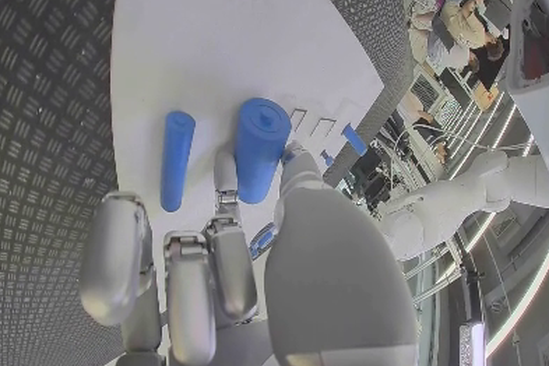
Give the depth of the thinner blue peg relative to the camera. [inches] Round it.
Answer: approximately 3 inches
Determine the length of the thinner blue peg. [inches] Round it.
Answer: approximately 2 inches
